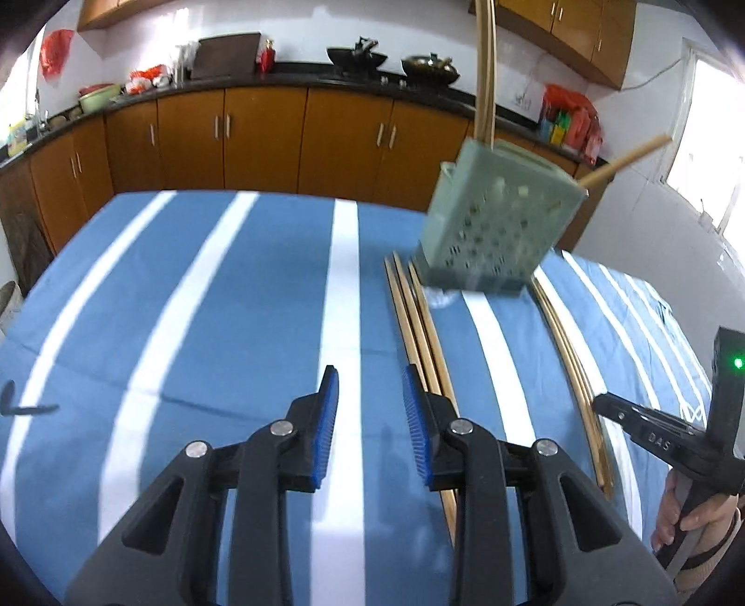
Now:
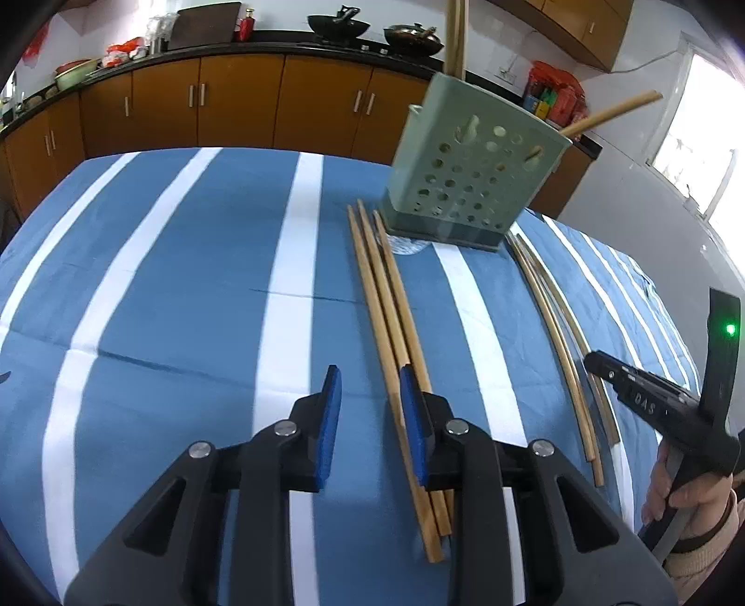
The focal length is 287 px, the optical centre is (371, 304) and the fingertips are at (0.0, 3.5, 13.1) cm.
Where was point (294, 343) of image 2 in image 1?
[346, 394]
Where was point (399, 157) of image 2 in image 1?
[432, 214]
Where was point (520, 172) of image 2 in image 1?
[541, 225]
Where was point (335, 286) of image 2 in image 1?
[379, 340]
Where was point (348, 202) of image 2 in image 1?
[385, 255]
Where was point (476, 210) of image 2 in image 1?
[502, 262]
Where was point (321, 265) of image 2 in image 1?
[365, 320]
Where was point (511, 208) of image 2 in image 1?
[533, 258]
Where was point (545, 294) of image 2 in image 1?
[563, 336]
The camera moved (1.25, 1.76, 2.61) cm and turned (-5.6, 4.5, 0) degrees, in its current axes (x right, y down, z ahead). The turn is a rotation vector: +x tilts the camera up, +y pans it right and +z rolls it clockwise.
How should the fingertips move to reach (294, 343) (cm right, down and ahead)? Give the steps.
In image 1: (346, 394)
Lens distortion: small
With the camera's turn undone = (346, 394) rotated by (5.6, -4.5, 0) degrees = (324, 365)
Shift in x = 324 - 294 = 30 px
Pixels from centre = 324 - 371 = -47 px
Depth = (focal length * move right - pixels from centre * move ahead) / shift = (287 * 1.25 - (-47) * 2.61) / 30 = (358.75 - (-122.67)) / 30 = 481.42 / 30 = 16.0 cm
Right of the camera ~ -4.5 cm
Down from the camera ~ 2.3 cm
Offset = (right, down, depth) - fingertips = (-4.5, 2.3, 16.0) - (0.0, 3.5, 13.1) = (-4.5, -1.2, 2.9) cm
Between the fingers? no
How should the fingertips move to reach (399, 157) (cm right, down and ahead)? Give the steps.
In image 1: (432, 214)
Lens distortion: too large to triangulate
Depth by eye ~ 21.9 cm
Right of the camera ~ 2.3 cm
Down from the camera ~ -12.4 cm
Offset = (right, down, depth) - fingertips = (2.3, -12.4, 21.9) - (0.0, 3.5, 13.1) = (2.3, -15.9, 8.8) cm
Between the fingers? no
